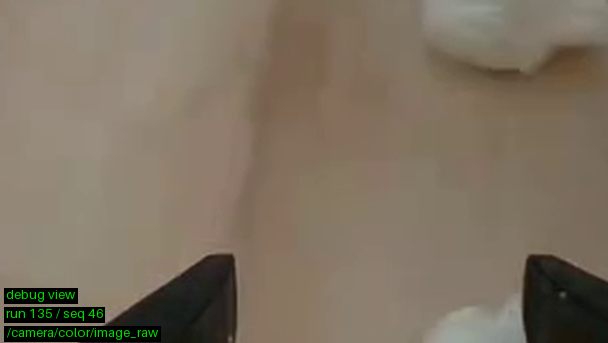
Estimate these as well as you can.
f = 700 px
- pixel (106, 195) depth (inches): 9.0
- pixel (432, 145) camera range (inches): 9.2
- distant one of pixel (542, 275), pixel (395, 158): pixel (395, 158)
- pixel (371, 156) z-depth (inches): 9.2
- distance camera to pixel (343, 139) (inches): 9.3
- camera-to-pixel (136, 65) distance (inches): 10.2
